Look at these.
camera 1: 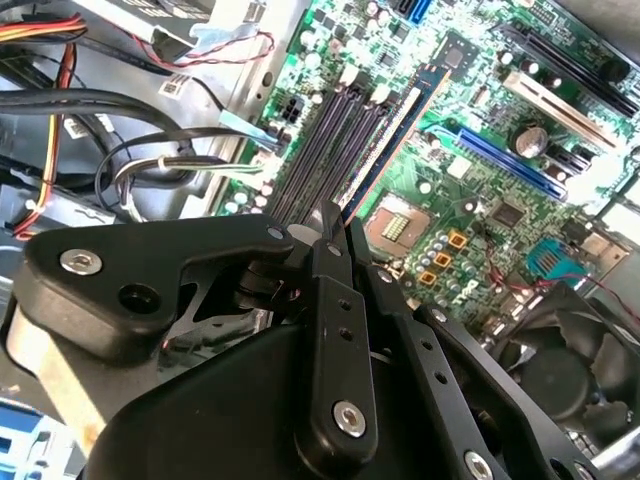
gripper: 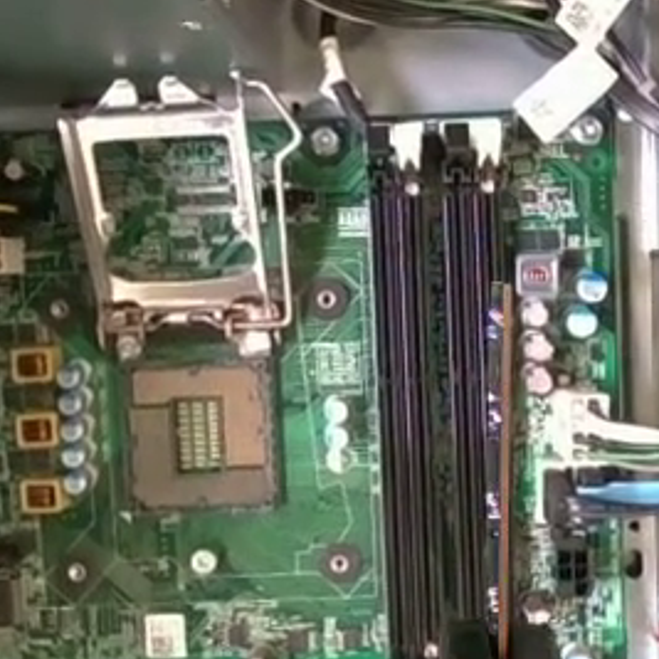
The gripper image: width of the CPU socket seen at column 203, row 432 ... 4.1 cm
